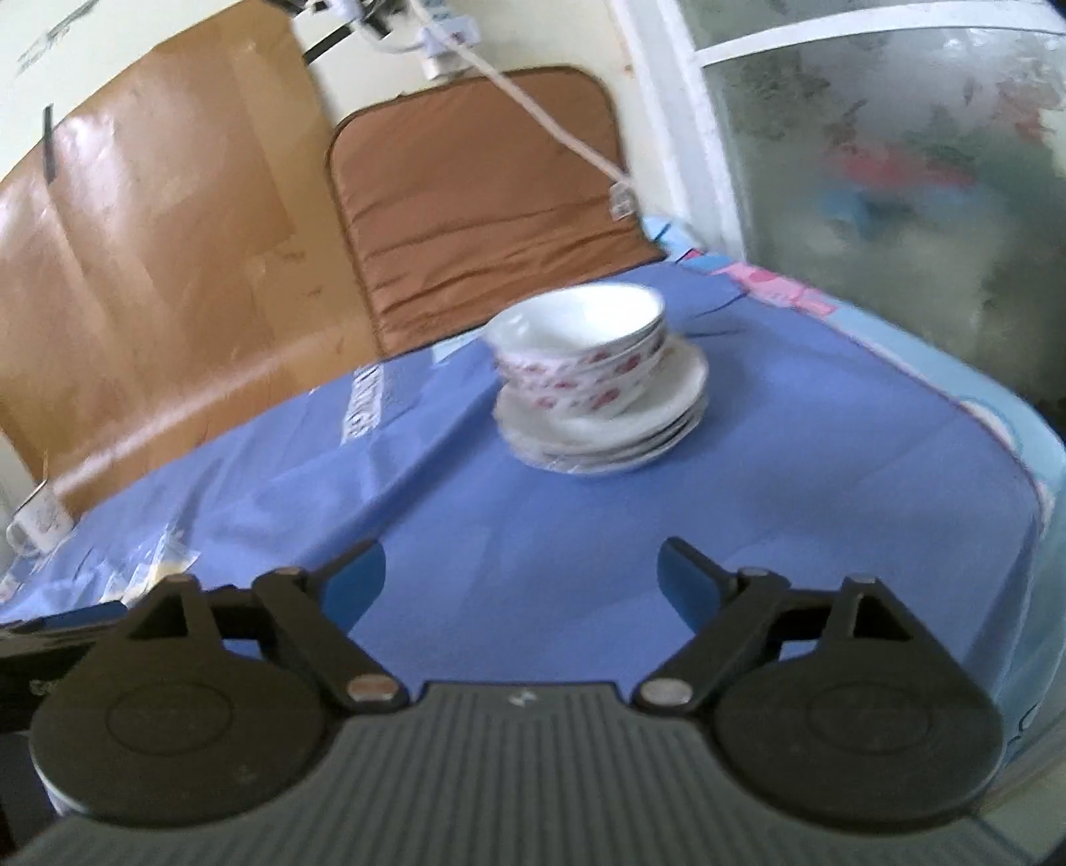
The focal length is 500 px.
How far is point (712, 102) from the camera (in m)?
0.495
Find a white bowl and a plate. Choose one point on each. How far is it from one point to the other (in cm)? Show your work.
White bowl: pixel (557, 332), depth: about 27.3 cm
Plate: pixel (679, 380), depth: about 23.8 cm
Offset across the image: about 6.6 cm
Depth offset = 27.3 - 23.8 = 3.5 cm
Straight-line distance = sqrt(offset across the image^2 + depth offset^2) = sqrt(6.6^2 + 3.5^2) = 7.5 cm
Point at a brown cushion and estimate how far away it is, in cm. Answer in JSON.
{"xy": [468, 212], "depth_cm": 55.9}
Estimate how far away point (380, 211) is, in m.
0.537
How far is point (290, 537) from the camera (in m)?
0.295
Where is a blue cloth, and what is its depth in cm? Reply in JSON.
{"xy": [823, 464], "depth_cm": 20.2}
